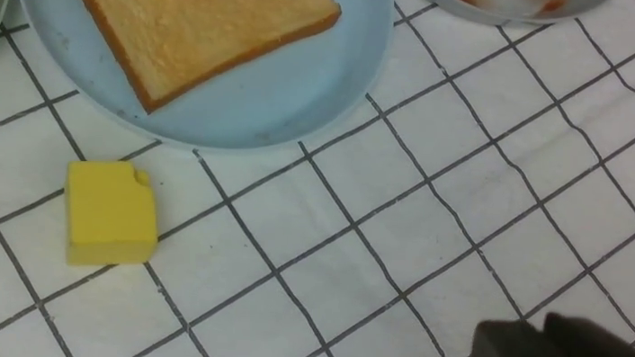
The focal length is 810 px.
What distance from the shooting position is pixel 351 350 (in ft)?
1.21

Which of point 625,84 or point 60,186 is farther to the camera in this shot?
point 625,84

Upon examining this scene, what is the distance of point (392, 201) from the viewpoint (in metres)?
0.40

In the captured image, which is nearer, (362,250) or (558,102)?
(362,250)

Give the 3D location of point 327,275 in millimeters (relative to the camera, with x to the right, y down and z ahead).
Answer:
(5, 45, 377)

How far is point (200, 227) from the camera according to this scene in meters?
0.36

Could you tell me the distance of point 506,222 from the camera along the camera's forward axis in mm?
420

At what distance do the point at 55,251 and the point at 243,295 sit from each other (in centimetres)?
8.4

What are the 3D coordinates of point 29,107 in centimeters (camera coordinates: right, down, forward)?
(-13.0, -3.2, 35.5)

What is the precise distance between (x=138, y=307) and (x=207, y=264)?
3.7 cm

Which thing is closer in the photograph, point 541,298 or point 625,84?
point 541,298

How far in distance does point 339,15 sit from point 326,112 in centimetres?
5.7

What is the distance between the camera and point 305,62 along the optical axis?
41.2 cm

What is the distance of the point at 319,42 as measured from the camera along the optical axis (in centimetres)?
41.9

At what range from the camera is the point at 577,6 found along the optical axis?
47.3 centimetres

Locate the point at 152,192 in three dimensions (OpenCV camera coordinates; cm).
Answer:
(-6.7, 0.6, 32.6)

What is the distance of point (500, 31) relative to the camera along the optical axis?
464mm

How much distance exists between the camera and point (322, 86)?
41.0cm

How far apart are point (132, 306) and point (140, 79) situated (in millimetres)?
99

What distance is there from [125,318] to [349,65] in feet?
0.56

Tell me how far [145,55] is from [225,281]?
4.20 inches

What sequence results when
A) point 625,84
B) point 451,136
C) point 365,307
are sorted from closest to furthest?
point 365,307
point 451,136
point 625,84

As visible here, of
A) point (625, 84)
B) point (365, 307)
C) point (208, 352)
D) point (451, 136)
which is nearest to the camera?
point (208, 352)
